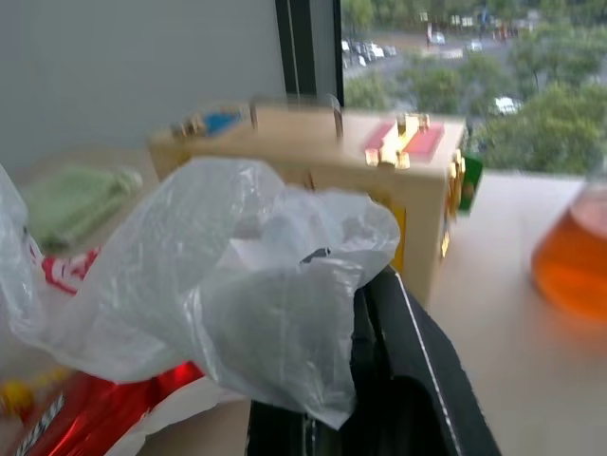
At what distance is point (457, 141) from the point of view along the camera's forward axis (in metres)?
0.278

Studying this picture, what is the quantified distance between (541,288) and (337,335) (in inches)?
11.49

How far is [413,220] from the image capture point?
26.3 cm

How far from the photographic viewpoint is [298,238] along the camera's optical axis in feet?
0.293

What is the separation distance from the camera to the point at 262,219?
0.097 meters

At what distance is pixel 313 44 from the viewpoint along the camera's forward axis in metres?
0.685

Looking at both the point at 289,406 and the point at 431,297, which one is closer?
the point at 289,406

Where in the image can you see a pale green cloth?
(71,199)

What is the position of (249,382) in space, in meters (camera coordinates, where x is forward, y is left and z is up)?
(0.061, 0.008, -0.025)

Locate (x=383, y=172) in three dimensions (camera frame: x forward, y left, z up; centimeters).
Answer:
(25.3, -5.7, 3.8)

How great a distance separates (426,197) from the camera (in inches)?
9.95

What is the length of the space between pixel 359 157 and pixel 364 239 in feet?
0.626

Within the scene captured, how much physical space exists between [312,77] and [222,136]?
44.8cm

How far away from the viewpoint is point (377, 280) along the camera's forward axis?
0.071 m

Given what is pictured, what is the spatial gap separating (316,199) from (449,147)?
0.204 metres

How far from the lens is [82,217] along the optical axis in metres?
0.456
